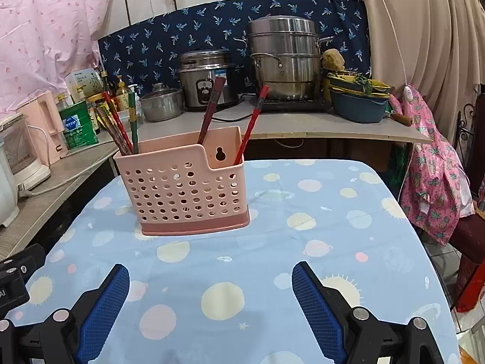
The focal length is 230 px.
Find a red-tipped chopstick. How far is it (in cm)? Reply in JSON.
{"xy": [265, 89], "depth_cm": 30.3}
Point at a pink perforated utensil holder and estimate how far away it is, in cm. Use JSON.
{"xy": [183, 186], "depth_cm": 32.7}
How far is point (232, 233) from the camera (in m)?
0.356
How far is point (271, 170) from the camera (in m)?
0.501
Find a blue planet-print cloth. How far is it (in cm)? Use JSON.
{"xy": [210, 352], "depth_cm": 21.2}
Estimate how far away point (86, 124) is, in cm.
73.0
